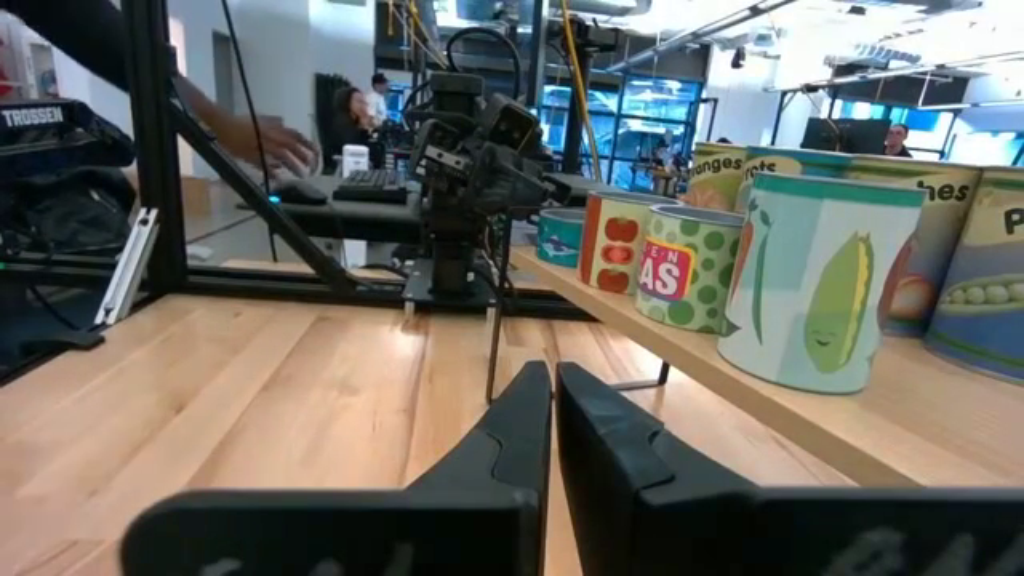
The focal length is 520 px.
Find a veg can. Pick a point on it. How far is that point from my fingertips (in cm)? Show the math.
Where the fingertips would meet: pixel (556, 378), depth ≈ 10.9 cm
Veg can: pixel (829, 226), depth ≈ 20.0 cm
Forward = object depth - fingertip depth = 20.0 - 10.9 = 9.1 cm
Right of the fingertips ≈ 11.6 cm
Down from the fingertips ≈ -4.4 cm
Total distance = √(forward² + right² + down²) = √(9.1² + 11.6² + (-4.4)²) = 15.4 cm
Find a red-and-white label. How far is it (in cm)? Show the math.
Position in the image: (666, 264)
Edge pixels: (658, 298), (671, 246)
Apparent span = √((671 - 658)² + (298 - 246)²) = 54 px
Real span ≈ 3.0 cm
Distance = focal length · real span / apparent span = 520 · 3.0 / 54 = 28.9 cm
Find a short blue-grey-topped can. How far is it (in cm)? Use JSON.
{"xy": [560, 229], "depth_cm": 38.1}
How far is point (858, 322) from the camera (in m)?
0.208
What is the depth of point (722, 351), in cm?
24.7
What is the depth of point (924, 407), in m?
0.213
